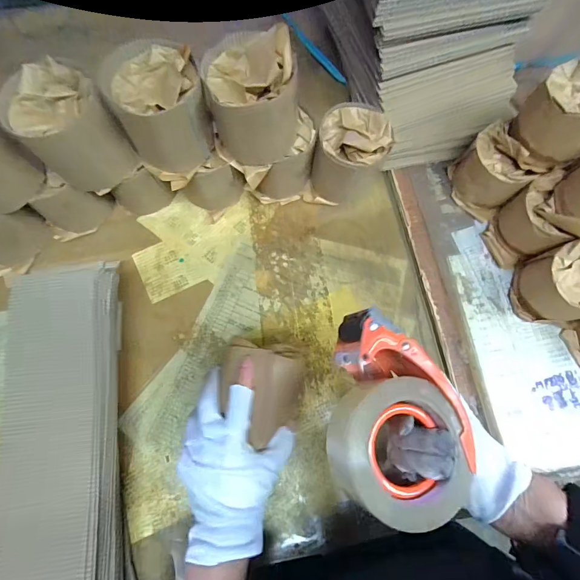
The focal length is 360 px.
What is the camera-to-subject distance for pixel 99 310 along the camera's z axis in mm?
406

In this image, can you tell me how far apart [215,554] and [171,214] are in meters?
0.422

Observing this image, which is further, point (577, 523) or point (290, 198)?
point (290, 198)

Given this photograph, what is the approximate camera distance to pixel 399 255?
528mm

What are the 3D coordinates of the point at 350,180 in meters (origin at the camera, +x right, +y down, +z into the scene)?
(0.090, -0.162, 0.538)

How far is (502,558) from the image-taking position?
1.059ft

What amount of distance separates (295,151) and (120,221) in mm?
277

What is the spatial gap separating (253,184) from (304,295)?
0.533 feet

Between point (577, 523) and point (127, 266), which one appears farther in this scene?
point (127, 266)

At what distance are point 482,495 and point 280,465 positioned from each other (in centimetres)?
18.2

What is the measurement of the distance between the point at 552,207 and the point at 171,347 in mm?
528

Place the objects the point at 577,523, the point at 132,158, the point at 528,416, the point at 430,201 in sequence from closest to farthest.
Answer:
the point at 577,523 < the point at 132,158 < the point at 528,416 < the point at 430,201

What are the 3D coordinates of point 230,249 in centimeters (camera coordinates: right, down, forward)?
(-8.5, -5.8, 51.5)

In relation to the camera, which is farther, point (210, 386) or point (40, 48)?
point (40, 48)

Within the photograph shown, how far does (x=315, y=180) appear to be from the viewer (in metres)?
0.537

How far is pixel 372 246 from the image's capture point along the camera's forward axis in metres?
0.533

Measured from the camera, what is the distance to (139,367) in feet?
1.577

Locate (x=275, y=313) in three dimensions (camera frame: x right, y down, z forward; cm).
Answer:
(-2.0, 3.2, 49.5)

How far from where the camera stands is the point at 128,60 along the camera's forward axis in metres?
0.386

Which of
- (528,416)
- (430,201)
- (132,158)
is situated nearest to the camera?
(132,158)

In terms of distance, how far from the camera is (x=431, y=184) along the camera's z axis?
0.566m

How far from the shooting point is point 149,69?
38.9 centimetres

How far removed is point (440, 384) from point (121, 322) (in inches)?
15.87
